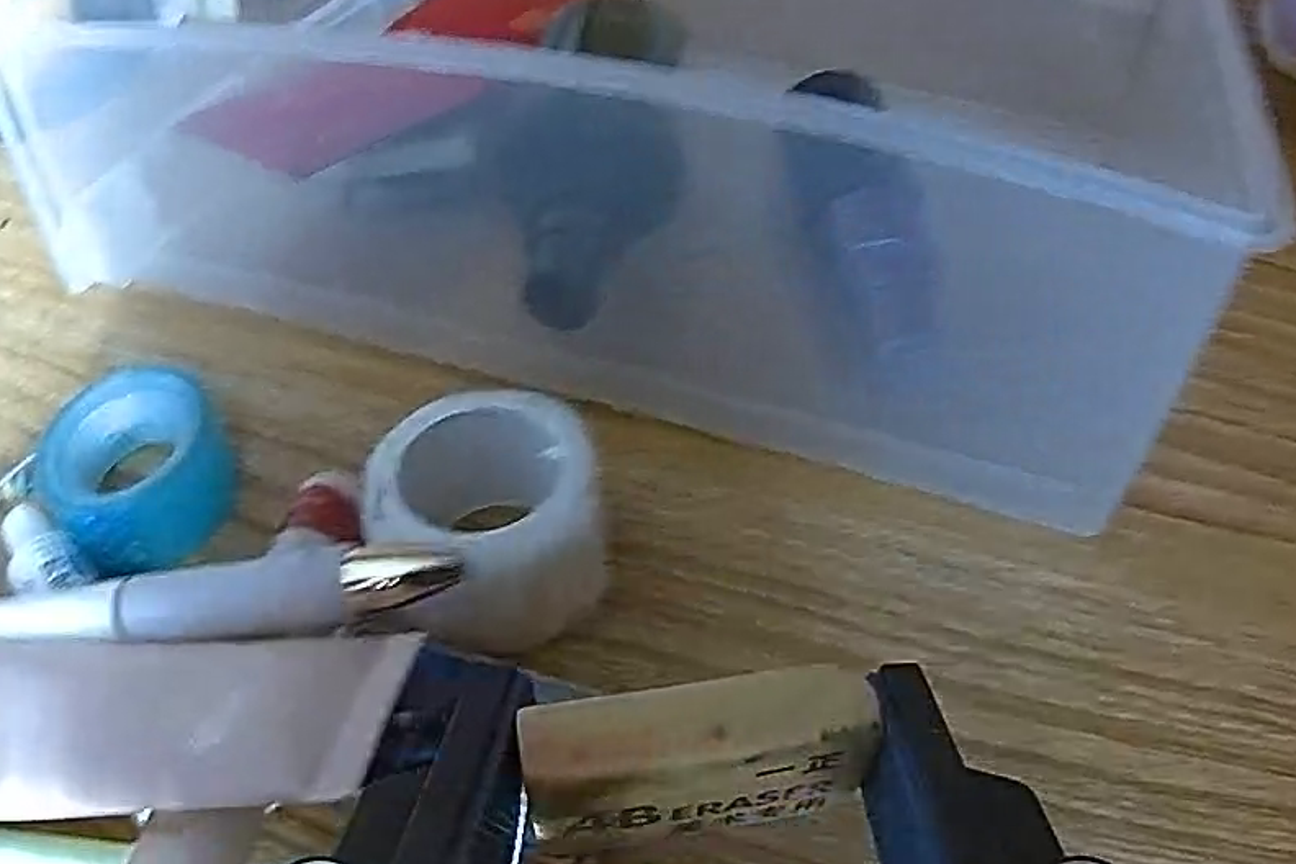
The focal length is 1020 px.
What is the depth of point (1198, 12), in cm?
17.9
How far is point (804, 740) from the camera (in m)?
0.10
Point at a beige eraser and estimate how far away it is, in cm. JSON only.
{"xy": [738, 751], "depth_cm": 10.3}
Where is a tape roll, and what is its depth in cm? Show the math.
Location: (493, 478)
Edge pixels: (368, 533), (601, 516)
Apparent size = sqrt((601 - 368)^2 + (533 - 516)^2) = 234 px
Physical size ≈ 3.5 cm
Depth = focal length * physical size / apparent size = 1020 * 3.5 / 234 = 15.3 cm
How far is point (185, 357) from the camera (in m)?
0.21
